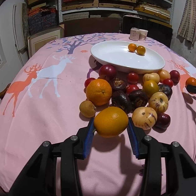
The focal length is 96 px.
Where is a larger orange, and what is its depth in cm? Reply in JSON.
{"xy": [98, 92], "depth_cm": 15.2}
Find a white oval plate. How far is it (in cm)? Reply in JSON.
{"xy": [112, 55], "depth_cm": 31.6}
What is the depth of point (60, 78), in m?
0.224
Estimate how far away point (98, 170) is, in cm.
9.4
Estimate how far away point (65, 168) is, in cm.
4.1
